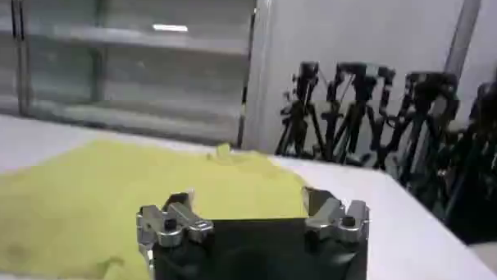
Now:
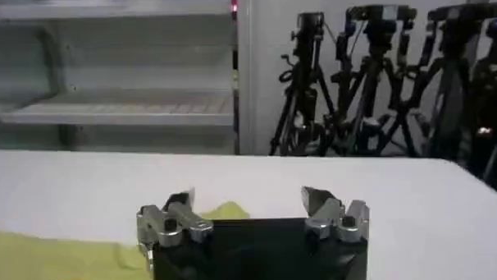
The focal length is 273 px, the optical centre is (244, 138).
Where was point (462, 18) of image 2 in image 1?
[428, 82]
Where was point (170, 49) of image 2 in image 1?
[194, 77]
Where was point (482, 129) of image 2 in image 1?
[440, 169]
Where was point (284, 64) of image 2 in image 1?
[285, 100]
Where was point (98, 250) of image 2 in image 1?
[146, 178]
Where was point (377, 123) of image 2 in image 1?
[359, 159]
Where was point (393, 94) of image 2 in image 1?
[373, 137]
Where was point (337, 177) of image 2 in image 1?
[301, 170]
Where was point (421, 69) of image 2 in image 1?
[400, 120]
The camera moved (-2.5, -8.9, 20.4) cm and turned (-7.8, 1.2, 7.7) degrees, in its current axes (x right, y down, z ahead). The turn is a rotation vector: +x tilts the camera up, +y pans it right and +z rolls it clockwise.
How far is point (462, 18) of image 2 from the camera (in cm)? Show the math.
In image 1: (428, 82)
Lens distortion: small
Corrected for the turn = (428, 82) rotated by (7.8, -1.2, -7.7) degrees = (416, 18)
Shift in x = 416 - 462 = -46 px
Pixels from centre = 416 - 244 = 172 px
Depth = (focal length * move right - pixels from centre * move ahead) / shift = (273 * (-2.5) - 172 * 20.4) / (-46) = (-682.5 - 3508.8) / (-46) = -4191.3 / (-46) = 91.1 cm
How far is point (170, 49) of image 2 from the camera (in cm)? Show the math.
In image 1: (194, 77)
Lens distortion: small
Corrected for the turn = (194, 77) rotated by (7.8, -1.2, -7.7) degrees = (175, 44)
Shift in x = 175 - 170 = 5 px, too small to triangulate
Estimated depth: about 123.2 cm
